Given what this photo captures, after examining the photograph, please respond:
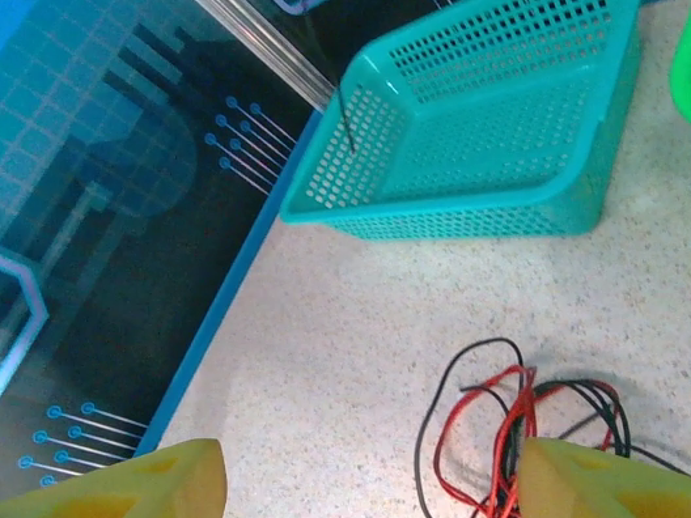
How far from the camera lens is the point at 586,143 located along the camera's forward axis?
323 mm

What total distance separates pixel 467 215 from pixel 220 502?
0.35m

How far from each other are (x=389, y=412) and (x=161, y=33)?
2.140 feet

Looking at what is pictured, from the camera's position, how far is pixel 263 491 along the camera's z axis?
1.732ft

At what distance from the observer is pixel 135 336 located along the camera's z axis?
2.561ft

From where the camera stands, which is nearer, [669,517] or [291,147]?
[669,517]

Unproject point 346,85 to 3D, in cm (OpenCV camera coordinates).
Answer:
(0.1, -21.1, 63.1)

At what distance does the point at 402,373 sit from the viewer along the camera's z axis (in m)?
0.48

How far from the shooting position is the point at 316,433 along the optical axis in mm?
519

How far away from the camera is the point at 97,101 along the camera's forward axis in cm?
73.1

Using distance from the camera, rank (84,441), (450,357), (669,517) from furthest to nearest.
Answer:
(84,441)
(450,357)
(669,517)

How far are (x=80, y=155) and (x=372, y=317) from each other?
0.48 metres

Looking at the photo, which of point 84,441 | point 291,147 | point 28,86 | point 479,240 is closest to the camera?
point 479,240

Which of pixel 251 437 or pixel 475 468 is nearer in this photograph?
pixel 475 468

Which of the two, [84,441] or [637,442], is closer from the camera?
[637,442]

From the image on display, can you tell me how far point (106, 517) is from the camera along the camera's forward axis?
73 millimetres

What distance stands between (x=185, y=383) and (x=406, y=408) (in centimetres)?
44.9

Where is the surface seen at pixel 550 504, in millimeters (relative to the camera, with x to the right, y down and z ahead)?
(32, 38, 77)

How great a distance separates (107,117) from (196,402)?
42.2cm

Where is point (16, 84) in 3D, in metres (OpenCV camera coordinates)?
(-0.422, -0.224, 0.673)

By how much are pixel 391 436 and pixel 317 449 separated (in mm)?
95

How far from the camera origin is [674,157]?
0.39 m

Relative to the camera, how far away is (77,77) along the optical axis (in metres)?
0.71
